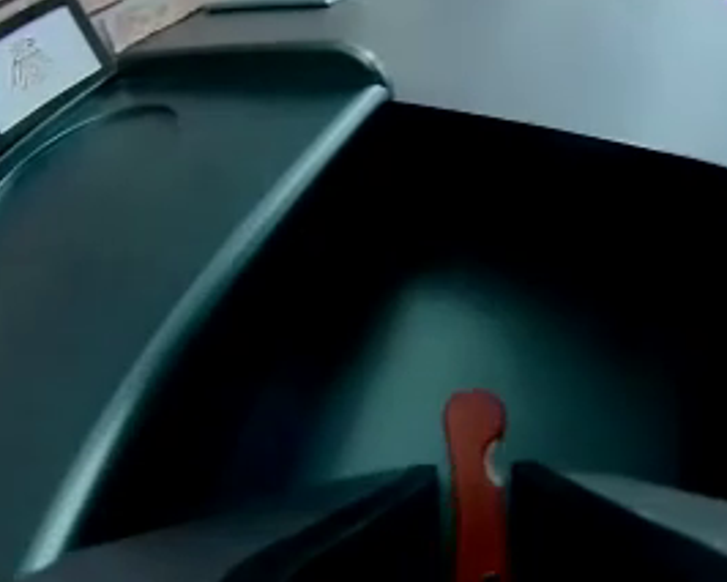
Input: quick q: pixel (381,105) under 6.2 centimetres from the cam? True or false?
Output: False
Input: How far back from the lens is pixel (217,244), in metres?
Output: 0.096 metres
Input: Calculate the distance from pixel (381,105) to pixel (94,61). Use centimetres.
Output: 42.7 centimetres
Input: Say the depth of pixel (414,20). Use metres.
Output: 0.375 metres
